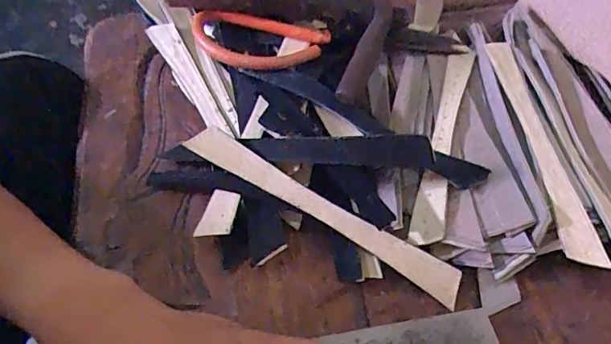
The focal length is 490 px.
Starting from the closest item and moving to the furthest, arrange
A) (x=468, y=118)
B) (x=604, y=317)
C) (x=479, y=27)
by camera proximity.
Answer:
(x=604, y=317), (x=468, y=118), (x=479, y=27)

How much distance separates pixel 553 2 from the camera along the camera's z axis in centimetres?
41.4

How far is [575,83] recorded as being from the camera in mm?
376

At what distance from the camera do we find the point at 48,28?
1068 mm

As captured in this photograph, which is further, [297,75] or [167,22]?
[167,22]

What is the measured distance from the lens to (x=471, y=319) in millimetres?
275

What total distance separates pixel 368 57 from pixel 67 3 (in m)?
0.95

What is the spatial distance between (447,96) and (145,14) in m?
0.24

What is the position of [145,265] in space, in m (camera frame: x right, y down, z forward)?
(-0.101, 0.059, 0.312)

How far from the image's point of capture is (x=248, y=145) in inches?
12.54

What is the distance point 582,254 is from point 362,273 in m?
0.12

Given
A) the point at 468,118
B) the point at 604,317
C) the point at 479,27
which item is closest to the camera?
the point at 604,317

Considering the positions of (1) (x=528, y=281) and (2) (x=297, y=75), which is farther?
(2) (x=297, y=75)

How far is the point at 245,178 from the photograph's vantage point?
306 millimetres

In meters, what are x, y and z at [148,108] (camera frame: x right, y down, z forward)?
(-0.122, -0.049, 0.385)

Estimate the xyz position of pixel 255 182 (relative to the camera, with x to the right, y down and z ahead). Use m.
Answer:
(-0.031, 0.007, 0.306)

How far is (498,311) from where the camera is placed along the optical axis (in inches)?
11.57

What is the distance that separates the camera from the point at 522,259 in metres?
0.29

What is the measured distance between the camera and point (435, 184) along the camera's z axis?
31.7 cm

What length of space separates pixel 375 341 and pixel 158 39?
0.870 feet

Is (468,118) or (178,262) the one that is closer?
(178,262)

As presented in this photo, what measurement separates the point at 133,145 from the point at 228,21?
0.378ft

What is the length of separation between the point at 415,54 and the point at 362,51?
0.06m
